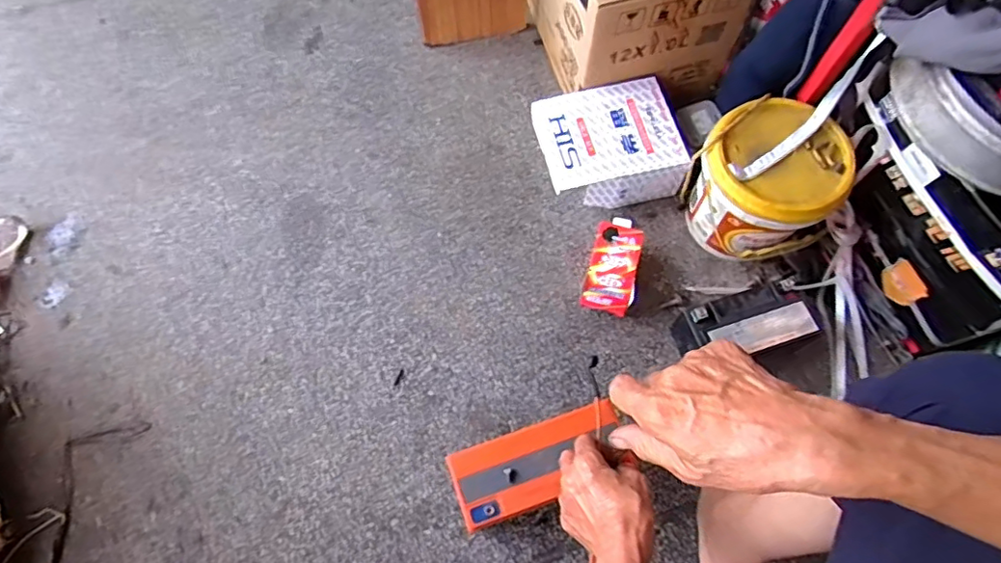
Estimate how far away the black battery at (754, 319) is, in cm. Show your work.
Edges: (675, 344), (809, 304)
True span ≈ 18.3 cm
Apparent span = √((809 − 675)² + (344 − 304)²) = 140 px
Focal length ≈ 580 px
Distance = focal length × true span ÷ apparent span = 580 × 18.3 ÷ 140 = 75.8 cm
